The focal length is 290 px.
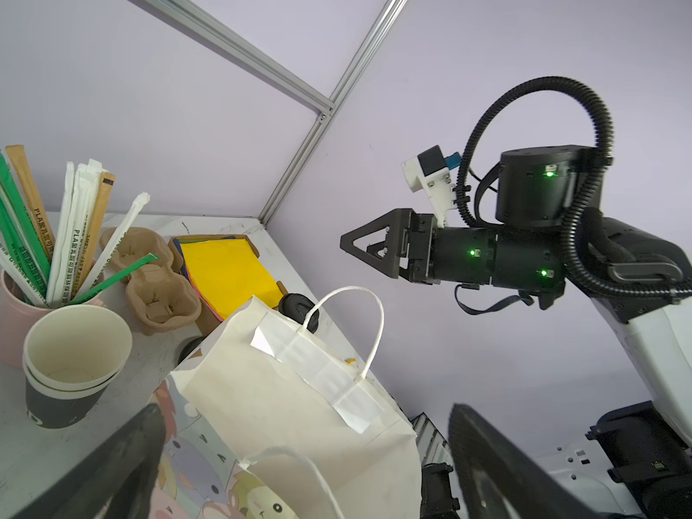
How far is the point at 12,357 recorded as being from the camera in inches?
11.81

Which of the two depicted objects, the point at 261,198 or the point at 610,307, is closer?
the point at 610,307

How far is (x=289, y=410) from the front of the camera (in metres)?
0.322

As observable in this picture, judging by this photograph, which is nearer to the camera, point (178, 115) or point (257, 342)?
point (257, 342)

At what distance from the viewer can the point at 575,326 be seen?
0.648m

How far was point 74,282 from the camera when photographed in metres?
0.329

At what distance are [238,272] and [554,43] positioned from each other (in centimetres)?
76.7

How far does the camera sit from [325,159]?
871 mm

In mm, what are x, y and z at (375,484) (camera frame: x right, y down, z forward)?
(27, 205, 293)

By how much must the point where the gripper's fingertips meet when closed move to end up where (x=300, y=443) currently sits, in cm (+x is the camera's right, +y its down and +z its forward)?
(-4.3, 14.8, 23.7)

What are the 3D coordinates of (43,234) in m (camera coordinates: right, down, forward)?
(-0.353, -0.028, 0.299)

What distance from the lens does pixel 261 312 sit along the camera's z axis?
27.3 cm

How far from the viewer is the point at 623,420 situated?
15.35 inches

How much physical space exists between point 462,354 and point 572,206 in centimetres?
56.1

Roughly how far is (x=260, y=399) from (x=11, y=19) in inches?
21.01

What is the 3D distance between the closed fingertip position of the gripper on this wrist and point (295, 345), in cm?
20.3

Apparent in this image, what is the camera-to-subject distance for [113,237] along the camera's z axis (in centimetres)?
33.7

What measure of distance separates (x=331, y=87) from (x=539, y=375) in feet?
2.689

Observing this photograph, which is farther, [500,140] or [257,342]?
[500,140]

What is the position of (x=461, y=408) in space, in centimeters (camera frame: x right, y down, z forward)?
(3.6, 4.5, 10.0)

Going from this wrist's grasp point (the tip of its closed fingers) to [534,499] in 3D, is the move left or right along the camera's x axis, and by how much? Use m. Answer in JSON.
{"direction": "right", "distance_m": 0.053}

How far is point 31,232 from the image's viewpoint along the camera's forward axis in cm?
28.4

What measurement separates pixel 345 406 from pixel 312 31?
701 mm

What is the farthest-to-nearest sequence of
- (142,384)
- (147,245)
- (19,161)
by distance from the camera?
(147,245) > (142,384) > (19,161)

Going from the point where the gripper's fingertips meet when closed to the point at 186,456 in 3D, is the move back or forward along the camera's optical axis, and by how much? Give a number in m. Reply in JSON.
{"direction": "forward", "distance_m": 0.083}

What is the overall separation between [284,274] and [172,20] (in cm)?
56.4

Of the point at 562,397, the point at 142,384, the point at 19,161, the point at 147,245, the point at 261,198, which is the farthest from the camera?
the point at 261,198
